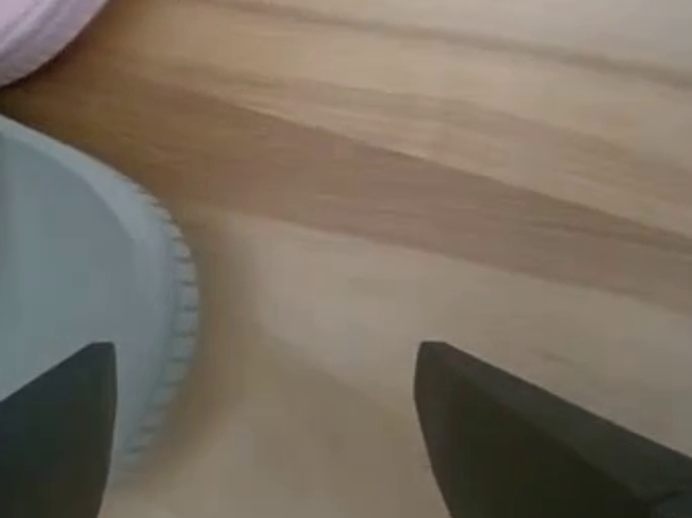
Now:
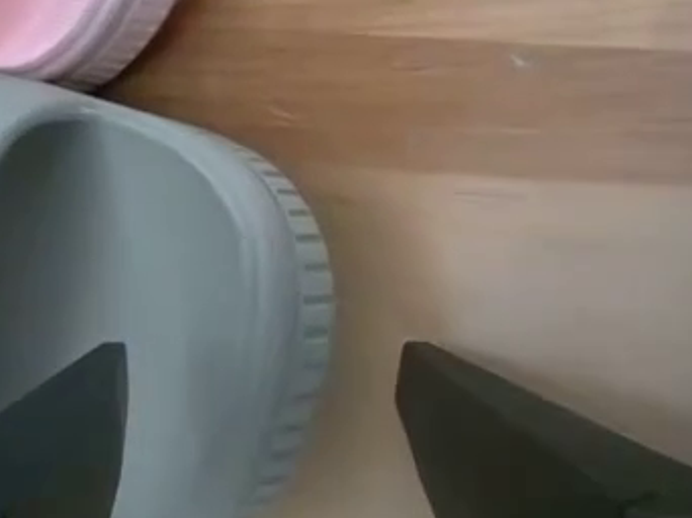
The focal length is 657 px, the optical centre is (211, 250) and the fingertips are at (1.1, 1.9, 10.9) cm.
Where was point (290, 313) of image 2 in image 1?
[169, 318]
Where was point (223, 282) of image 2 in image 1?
[120, 291]
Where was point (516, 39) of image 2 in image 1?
[340, 133]
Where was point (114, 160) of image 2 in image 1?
[11, 173]
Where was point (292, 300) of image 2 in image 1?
[170, 308]
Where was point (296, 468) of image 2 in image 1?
[156, 440]
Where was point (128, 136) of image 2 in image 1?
[30, 154]
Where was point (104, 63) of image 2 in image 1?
out of view
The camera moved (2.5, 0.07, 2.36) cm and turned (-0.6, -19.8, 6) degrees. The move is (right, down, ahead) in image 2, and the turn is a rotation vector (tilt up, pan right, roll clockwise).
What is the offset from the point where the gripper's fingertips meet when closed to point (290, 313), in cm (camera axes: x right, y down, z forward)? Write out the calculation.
In image 1: (169, 318)
Lens distortion: small
Corrected for the turn = (169, 318) rotated by (0.6, 19.8, -6) degrees = (408, 305)
Shift in x = 408 - 290 = 118 px
Pixels from centre = 408 - 211 = 197 px
Depth = (focal length * move right - pixels from centre * move ahead) / shift = (657 * 2.5 - 197 * 2.36) / 118 = (1642.5 - 464.92) / 118 = 1177.58 / 118 = 10.0 cm
Right of the camera = (x - centre x) * depth / focal length = (290 - 211) * 10.0 / 657 = 1.2 cm
Down from the camera = (y - centre y) * depth / focal length = (313 - 250) * 10.0 / 657 = 1.0 cm
From the fingertips = (right, down, depth) - fingertips = (1.2, 1.0, 10.0) - (1.1, 1.9, 10.9) = (0.1, -0.9, -0.9) cm
Would closing now pinch that exact spot? maybe
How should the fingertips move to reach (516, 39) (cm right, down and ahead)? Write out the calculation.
In image 1: (340, 133)
Lens distortion: small
Corrected for the turn = (340, 133) rotated by (0.6, 19.8, -6) degrees = (588, 81)
Shift in x = 588 - 516 = 72 px
Pixels from centre = 588 - 211 = 377 px
Depth = (focal length * move right - pixels from centre * move ahead) / shift = (657 * 2.5 - 377 * 2.36) / 72 = (1642.5 - 889.72) / 72 = 752.78 / 72 = 10.5 cm
Right of the camera = (x - centre x) * depth / focal length = (516 - 211) * 10.5 / 657 = 4.9 cm
Down from the camera = (y - centre y) * depth / focal length = (39 - 250) * 10.5 / 657 = -3.4 cm
From the fingertips = (right, down, depth) - fingertips = (4.9, -3.4, 10.5) - (1.1, 1.9, 10.9) = (3.8, -5.3, -0.4) cm
Would closing now pinch that exact spot? no
